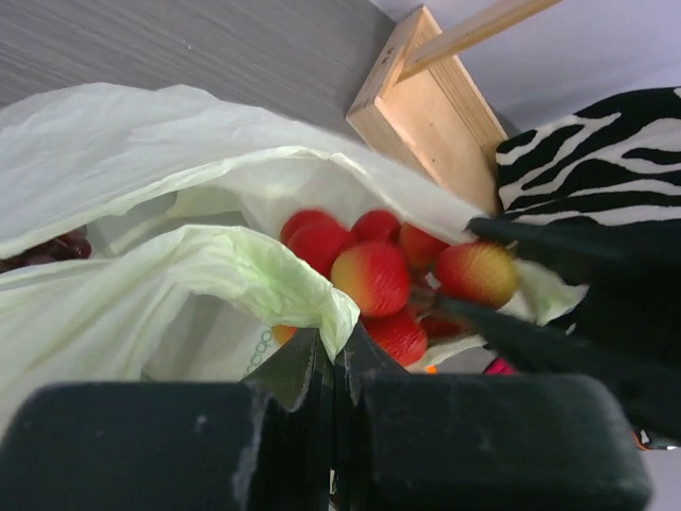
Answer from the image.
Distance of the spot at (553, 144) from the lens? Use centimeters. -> 72.5 centimetres.
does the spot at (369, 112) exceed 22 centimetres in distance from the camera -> Yes.
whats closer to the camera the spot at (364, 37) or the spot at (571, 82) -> The spot at (364, 37).
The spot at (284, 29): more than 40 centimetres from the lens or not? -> Yes.
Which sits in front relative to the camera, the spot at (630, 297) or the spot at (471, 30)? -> The spot at (630, 297).
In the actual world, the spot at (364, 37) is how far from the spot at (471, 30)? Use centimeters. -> 16.9 centimetres.
